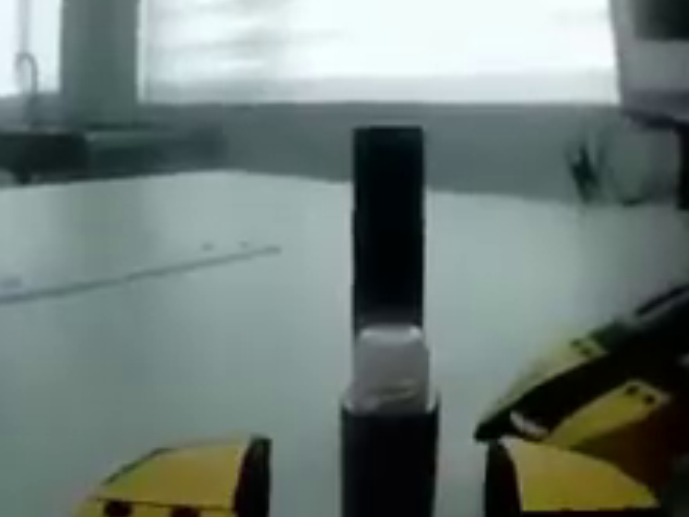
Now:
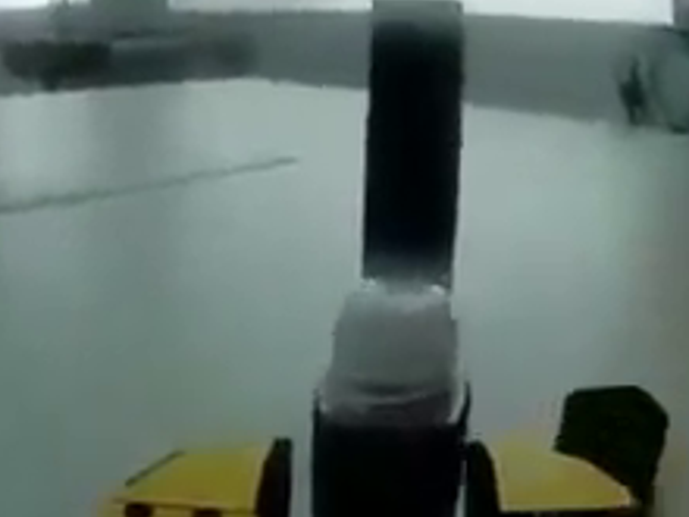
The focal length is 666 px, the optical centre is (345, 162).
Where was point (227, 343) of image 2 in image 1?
[244, 401]
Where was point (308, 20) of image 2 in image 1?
[275, 113]
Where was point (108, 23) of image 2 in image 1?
[78, 115]
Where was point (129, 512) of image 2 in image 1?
on the gripper
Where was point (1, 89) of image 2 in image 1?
out of view
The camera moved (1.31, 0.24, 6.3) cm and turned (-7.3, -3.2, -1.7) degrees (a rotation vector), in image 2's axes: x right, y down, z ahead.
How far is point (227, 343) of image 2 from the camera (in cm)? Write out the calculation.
Match in image 1: (244, 401)
Lens distortion: too large to triangulate
Depth by eye ≈ 25.9 cm
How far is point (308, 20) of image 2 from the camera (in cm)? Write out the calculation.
Match in image 1: (275, 113)
Lens distortion: small
Corrected for the turn = (275, 113) rotated by (7.3, 3.2, 1.7) degrees = (314, 25)
Shift in x = 314 − 308 = 6 px, too small to triangulate
Depth by eye ≈ 181.6 cm
